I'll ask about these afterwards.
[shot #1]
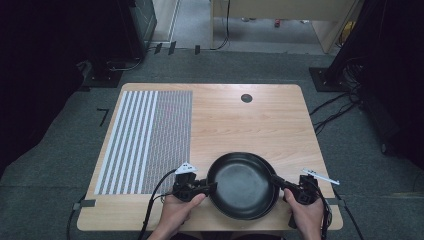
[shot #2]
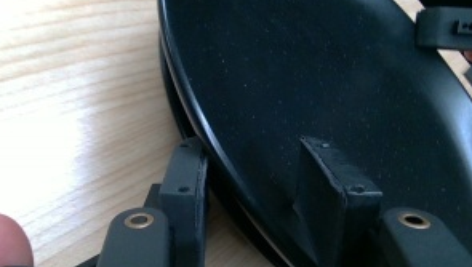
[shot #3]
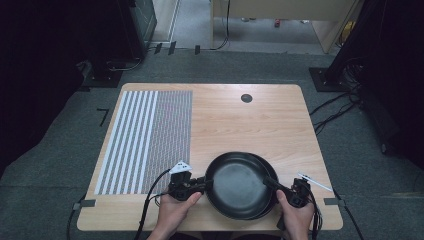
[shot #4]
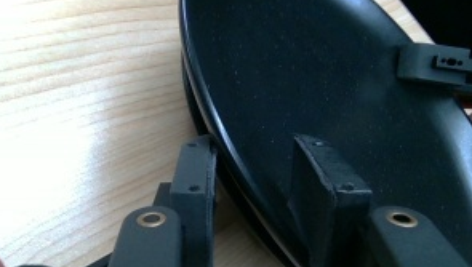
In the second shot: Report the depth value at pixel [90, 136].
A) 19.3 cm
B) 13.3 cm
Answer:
B
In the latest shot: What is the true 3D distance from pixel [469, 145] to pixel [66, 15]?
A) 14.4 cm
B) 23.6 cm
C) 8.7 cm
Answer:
B
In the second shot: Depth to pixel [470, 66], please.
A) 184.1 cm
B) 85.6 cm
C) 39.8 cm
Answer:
C
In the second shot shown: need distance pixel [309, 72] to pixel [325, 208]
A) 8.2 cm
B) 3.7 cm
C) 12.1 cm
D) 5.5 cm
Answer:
C
